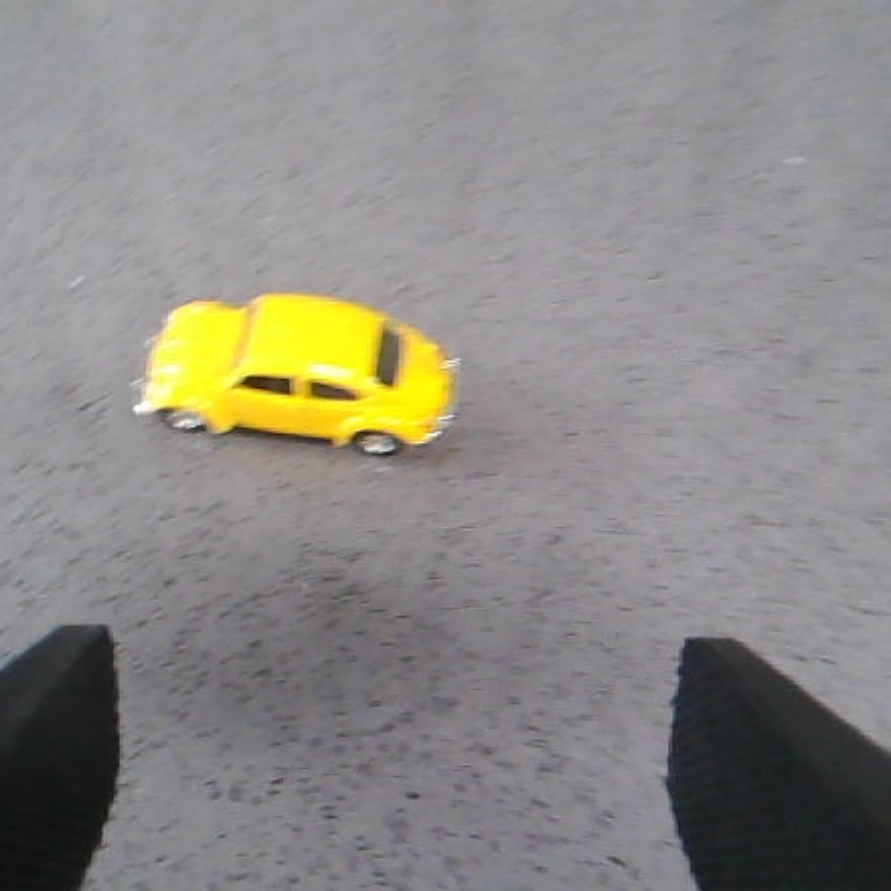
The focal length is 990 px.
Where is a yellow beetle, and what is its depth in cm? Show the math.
Pixel: (312, 365)
Endpoints: (151, 350), (456, 389)
Span in pixels = sqrt((456 - 151)^2 + (389 - 350)^2) = 307 px
Actual span ≈ 10.8 cm
Distance from the camera = focal length * actual span / span in pixels = 990 * 10.8 / 307 = 34.8 cm
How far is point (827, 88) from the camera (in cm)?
45.5
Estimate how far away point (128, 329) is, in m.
0.38
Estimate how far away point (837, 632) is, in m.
0.32
